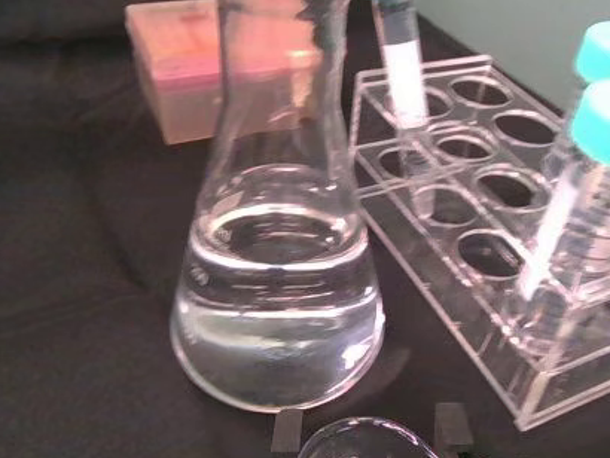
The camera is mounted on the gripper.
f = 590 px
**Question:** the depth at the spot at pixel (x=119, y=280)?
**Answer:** 27.1 centimetres

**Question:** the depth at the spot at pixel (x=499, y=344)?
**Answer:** 23.9 centimetres

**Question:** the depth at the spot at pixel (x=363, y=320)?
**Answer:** 21.5 centimetres

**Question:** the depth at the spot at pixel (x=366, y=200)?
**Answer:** 32.2 centimetres

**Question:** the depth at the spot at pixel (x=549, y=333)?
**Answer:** 19.9 centimetres

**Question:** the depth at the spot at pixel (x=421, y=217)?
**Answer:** 26.8 centimetres

